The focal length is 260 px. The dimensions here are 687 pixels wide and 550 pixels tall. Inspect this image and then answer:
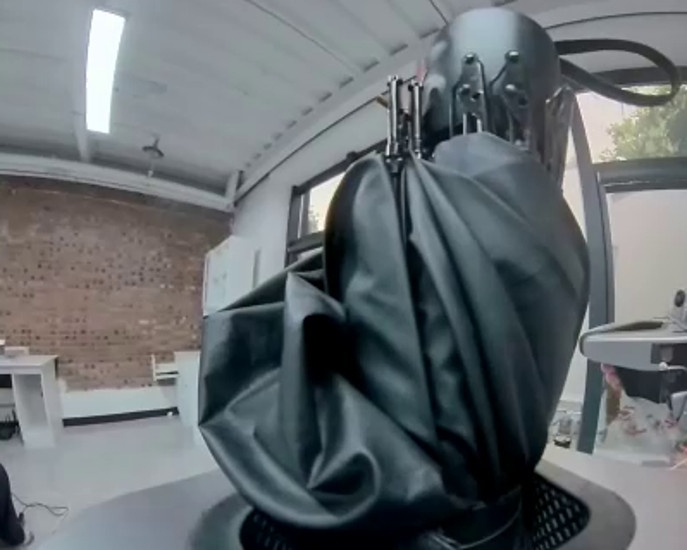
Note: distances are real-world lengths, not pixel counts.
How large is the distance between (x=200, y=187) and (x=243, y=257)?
162.2 centimetres

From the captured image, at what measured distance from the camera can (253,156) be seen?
298.9cm

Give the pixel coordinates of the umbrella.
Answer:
[407, 338]

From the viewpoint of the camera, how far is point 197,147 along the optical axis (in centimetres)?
276.2

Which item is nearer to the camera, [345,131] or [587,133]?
[587,133]

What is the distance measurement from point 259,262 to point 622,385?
284.1cm

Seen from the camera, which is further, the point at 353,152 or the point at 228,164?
the point at 228,164

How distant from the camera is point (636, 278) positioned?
754mm

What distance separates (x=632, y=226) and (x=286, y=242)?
116.06 inches

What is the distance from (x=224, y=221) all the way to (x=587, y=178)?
385.8 centimetres

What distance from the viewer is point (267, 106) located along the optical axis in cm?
219.0

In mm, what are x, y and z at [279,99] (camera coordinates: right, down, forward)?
(-596, -1480, 2109)

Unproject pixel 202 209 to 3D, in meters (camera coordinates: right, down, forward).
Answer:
(-1.848, -0.866, 3.396)

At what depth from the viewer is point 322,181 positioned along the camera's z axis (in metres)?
2.78

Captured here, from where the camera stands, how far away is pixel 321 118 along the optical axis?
2059 millimetres

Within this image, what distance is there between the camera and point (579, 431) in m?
0.72

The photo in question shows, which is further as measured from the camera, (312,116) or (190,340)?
(190,340)

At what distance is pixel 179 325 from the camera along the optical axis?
3.09 metres
